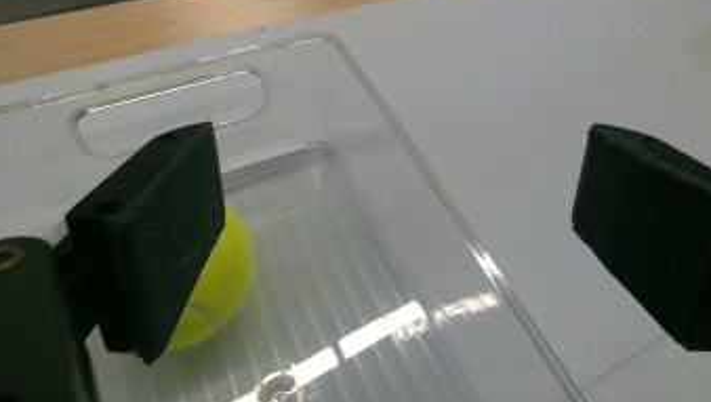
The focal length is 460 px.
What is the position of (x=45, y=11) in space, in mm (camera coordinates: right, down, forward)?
(-927, -567, 1360)

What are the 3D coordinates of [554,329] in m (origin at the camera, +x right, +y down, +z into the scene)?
(0.093, 0.060, 0.210)

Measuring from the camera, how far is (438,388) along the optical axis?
0.191m

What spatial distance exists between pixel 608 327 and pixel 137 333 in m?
0.212

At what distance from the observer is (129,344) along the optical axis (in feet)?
0.246

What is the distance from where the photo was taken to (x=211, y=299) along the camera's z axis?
168mm

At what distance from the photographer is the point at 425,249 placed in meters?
0.230

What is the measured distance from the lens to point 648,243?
0.080 meters

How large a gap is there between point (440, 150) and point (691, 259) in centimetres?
20.1

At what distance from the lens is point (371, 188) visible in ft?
0.818

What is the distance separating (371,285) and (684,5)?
400 millimetres

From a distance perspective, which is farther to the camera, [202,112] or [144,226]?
[202,112]

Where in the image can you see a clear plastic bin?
(371, 285)

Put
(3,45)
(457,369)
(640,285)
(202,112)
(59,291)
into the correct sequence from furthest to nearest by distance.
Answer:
(3,45) → (202,112) → (457,369) → (640,285) → (59,291)

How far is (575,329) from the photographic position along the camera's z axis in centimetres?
21.1

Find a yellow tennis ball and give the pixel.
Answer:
(207, 278)

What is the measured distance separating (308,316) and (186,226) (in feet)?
0.419

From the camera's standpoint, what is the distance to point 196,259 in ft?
0.299

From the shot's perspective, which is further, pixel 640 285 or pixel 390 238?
pixel 390 238
